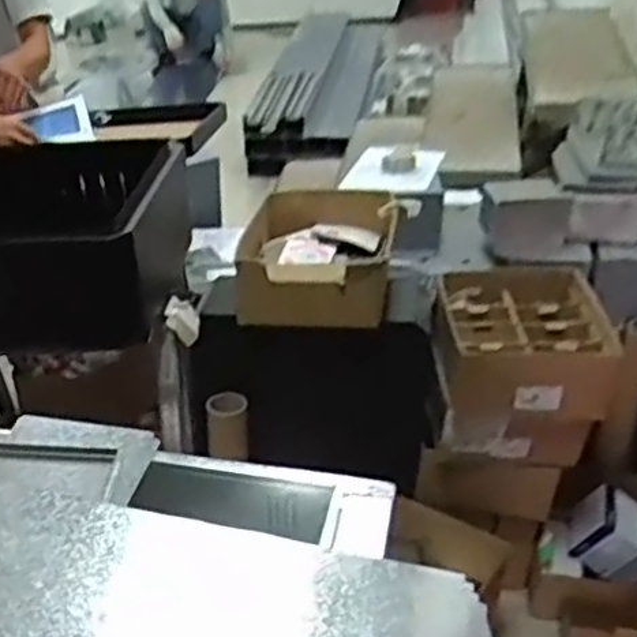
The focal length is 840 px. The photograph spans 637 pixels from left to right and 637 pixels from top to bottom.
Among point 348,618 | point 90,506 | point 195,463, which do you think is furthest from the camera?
point 195,463

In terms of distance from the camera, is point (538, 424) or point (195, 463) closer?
point (195, 463)

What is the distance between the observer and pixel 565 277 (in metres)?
2.001

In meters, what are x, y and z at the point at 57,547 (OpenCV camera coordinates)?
(-0.288, 0.253, 0.888)

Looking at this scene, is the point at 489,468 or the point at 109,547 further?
the point at 489,468

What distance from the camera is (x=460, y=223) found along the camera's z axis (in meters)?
2.306

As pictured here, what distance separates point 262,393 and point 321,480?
75.1 cm

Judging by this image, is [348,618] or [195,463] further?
[195,463]

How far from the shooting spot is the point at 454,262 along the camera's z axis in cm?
232.6

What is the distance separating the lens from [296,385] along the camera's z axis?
1.839 meters

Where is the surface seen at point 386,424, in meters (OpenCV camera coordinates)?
(0.143, 0.234, 1.877)

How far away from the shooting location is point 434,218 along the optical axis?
7.529 feet

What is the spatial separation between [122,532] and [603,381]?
115.3 centimetres

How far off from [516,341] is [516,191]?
1.573ft

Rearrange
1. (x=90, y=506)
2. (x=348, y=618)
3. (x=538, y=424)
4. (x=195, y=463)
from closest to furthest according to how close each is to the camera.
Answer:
(x=348, y=618), (x=90, y=506), (x=195, y=463), (x=538, y=424)

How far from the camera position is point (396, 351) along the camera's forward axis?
1.805 meters

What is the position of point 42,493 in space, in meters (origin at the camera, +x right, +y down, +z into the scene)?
(-0.333, 0.209, 0.975)

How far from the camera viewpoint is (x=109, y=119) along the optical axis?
92.65 inches

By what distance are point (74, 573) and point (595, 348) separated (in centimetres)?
127.9

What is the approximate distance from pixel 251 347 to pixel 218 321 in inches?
3.46

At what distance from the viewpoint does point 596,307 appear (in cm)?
192.5

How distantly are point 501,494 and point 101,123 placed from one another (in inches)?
55.51

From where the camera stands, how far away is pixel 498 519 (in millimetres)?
1938
